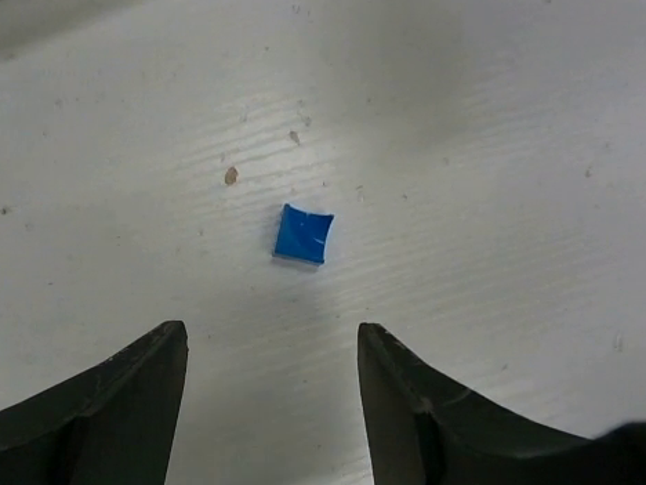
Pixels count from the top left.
<question>What's the camera's distance to the spot at pixel (173, 210)? Roughly is fine.</question>
<answer>0.17m.</answer>
<question>Distance of the spot at pixel (225, 51) from the lens? Roughly is fine.</question>
<answer>0.18m.</answer>
<question>what depth is the spot at pixel (302, 0) at
Roughly is fine.</question>
<answer>0.19m.</answer>
<question>Tell me the distance from the viewpoint to the spot at pixel (22, 409). Roughly is fine.</question>
<answer>0.08m.</answer>
<question>How far off is the spot at pixel (539, 191) from the spot at pixel (22, 409)? Roughly is fine.</question>
<answer>0.17m.</answer>
<question>distance camera the spot at pixel (539, 191)
Roughly is fine.</question>
<answer>0.19m.</answer>
<question>What distance is the spot at pixel (512, 192) from the camera at? Roughly is fine.</question>
<answer>0.19m.</answer>
<question>Is the spot at pixel (461, 219) less than 0.1m away from where the picture was taken?</question>
<answer>No.</answer>
